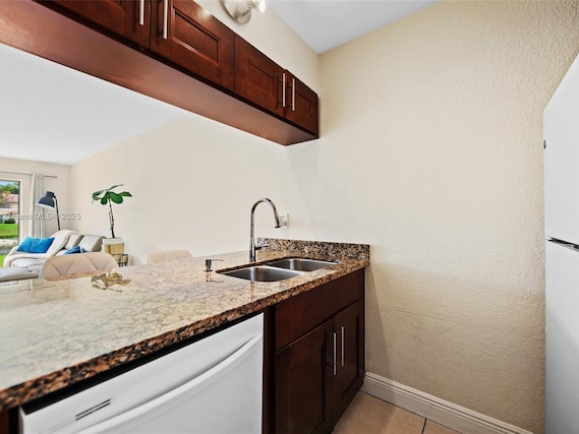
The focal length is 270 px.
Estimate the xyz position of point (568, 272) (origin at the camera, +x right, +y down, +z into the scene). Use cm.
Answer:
(97, 20, 100)

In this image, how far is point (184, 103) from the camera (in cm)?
145

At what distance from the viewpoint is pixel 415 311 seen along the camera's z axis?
70.0 inches

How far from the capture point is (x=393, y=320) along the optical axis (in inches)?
73.0

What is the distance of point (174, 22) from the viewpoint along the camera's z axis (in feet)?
3.54

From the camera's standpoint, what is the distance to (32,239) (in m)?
5.31

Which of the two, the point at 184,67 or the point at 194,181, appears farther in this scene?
the point at 194,181

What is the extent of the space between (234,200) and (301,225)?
80 centimetres

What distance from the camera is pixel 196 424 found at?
0.73 meters

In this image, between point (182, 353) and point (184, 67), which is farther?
point (184, 67)

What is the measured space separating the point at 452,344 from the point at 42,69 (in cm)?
388

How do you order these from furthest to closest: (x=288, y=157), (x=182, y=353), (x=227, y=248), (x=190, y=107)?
(x=227, y=248), (x=288, y=157), (x=190, y=107), (x=182, y=353)

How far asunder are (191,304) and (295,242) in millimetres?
1415

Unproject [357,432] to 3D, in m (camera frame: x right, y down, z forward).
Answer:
(0.38, 1.22, 1.55)

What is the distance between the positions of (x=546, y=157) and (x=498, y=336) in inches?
37.9

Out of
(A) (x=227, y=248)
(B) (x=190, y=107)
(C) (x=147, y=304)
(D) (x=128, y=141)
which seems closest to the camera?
(C) (x=147, y=304)

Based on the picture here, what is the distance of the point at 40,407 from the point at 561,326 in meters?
1.61

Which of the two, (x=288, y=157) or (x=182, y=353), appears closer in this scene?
(x=182, y=353)

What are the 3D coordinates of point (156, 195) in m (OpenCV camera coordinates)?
(-1.84, -0.29, 3.62)

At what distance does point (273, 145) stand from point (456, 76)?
1.35 meters

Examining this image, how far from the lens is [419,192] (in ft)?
5.81

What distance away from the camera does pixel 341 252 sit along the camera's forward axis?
204 centimetres

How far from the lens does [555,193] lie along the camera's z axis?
1.15m
